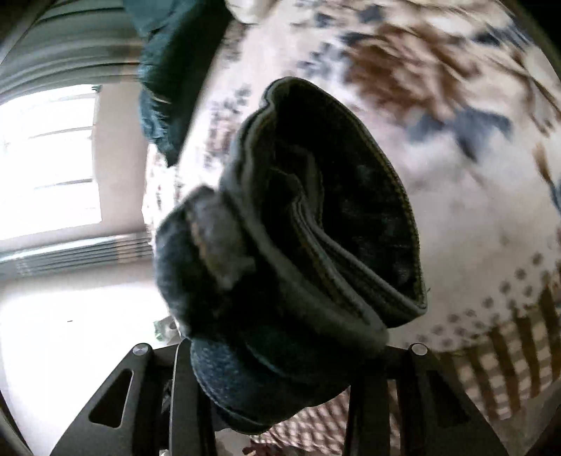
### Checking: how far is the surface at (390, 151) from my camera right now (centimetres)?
Roughly 13.3cm from the viewpoint.

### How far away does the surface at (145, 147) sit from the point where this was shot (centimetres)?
140.9cm or so.

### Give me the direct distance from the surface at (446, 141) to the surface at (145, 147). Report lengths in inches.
It comes to 75.1in.

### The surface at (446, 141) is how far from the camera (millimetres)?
Somewhere near 98mm.

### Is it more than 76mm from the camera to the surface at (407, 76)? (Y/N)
Y

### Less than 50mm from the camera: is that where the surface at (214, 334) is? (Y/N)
N

